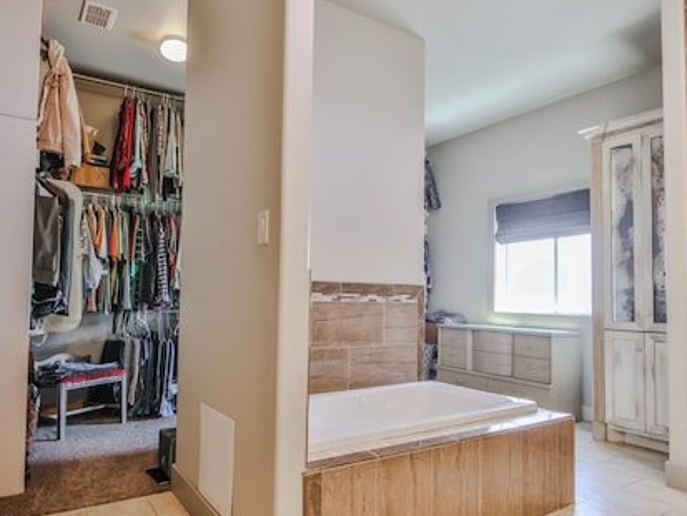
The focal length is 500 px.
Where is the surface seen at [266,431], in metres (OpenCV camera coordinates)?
(-0.25, 0.56, 1.59)

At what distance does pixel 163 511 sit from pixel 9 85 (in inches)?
82.2

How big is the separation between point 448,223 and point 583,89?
1861mm

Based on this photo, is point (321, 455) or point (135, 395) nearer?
point (321, 455)

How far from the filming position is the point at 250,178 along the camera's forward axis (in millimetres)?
1812

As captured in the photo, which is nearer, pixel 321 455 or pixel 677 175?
pixel 321 455

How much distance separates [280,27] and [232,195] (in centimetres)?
63

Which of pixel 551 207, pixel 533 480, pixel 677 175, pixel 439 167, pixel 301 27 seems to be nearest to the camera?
pixel 301 27

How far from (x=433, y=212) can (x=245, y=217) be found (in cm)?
424

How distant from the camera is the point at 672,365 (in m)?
2.80

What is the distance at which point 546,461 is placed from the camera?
7.50 ft

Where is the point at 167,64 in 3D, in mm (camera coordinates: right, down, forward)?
(-1374, -1500, 3877)

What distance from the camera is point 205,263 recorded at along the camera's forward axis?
216cm

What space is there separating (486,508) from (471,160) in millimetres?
4025

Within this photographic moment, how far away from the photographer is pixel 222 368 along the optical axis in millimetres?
1958

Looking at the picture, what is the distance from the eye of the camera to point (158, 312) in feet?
14.4

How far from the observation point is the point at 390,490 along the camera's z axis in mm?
1762

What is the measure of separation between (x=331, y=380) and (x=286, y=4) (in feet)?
6.97

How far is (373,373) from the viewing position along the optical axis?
3233 millimetres

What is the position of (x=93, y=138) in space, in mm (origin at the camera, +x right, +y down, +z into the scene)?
(-1947, -923, 3847)

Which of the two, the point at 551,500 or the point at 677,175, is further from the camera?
the point at 677,175

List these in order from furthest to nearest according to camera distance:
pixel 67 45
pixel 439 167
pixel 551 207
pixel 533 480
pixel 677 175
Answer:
1. pixel 439 167
2. pixel 551 207
3. pixel 67 45
4. pixel 677 175
5. pixel 533 480

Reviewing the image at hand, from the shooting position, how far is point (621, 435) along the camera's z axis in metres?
3.55
